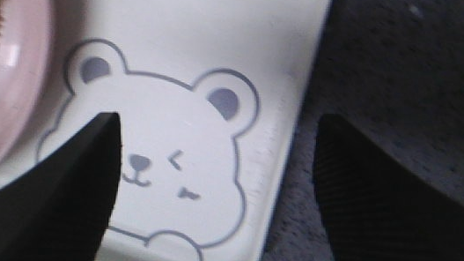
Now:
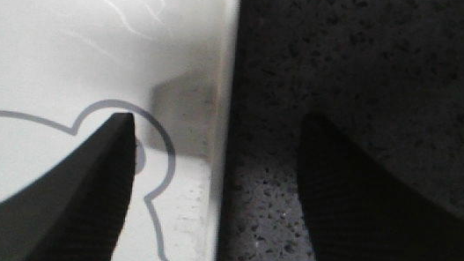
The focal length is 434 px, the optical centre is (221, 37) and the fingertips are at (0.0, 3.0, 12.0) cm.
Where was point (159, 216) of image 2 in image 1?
[240, 151]
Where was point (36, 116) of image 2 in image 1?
[167, 77]
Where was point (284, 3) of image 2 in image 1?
[346, 19]
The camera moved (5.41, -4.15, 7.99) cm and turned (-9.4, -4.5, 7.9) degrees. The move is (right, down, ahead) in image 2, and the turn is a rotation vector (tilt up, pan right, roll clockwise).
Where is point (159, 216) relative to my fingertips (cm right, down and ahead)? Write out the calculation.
Match in image 1: (240, 151)
Lens distortion: small
Without the rotation = (240, 151) rotated by (9.4, 4.5, -7.9) degrees = (284, 72)
Parallax in y = 72 - 216 = -144 px
Pixels from centre = 72 - 37 = 35 px
Depth = (focal length × move down - pixels from centre × move ahead) / parallax = (434 × (-4.15) - 35 × 7.99) / (-144) = (-1801.1 - 279.65) / (-144) = -2080.75 / (-144) = 14.4 cm
Right of the camera = (x - centre x) × depth / focal length = (159 - 221) × 14.4 / 434 = -2.1 cm
Down from the camera = (y - centre y) × depth / focal length = (216 - 37) × 14.4 / 434 = 5.9 cm
From the fingertips = (right, down, depth) - fingertips = (-2.1, 5.9, 14.4) - (0.0, 3.0, 12.0) = (-2.1, 2.9, 2.4) cm
Between the fingers? no
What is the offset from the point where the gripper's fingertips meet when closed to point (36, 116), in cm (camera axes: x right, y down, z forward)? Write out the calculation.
Match in image 1: (167, 77)
Lens distortion: small
Without the rotation = (167, 77) rotated by (9.4, 4.5, -7.9) degrees = (202, 10)
Parallax in x = 202 - 36 = 166 px
Pixels from centre = 202 - 221 = -19 px
Depth = (focal length × move right - pixels from centre × move ahead) / parallax = (434 × 5.41 - (-19) × 7.99) / 166 = (2347.94 - (-151.81)) / 166 = 2499.75 / 166 = 15.1 cm
Right of the camera = (x - centre x) × depth / focal length = (36 - 221) × 15.1 / 434 = -6.4 cm
Down from the camera = (y - centre y) × depth / focal length = (116 - 37) × 15.1 / 434 = 2.7 cm
From the fingertips = (right, down, depth) - fingertips = (-6.4, 2.7, 15.1) - (0.0, 3.0, 12.0) = (-6.4, -0.3, 3.1) cm
Between the fingers? no
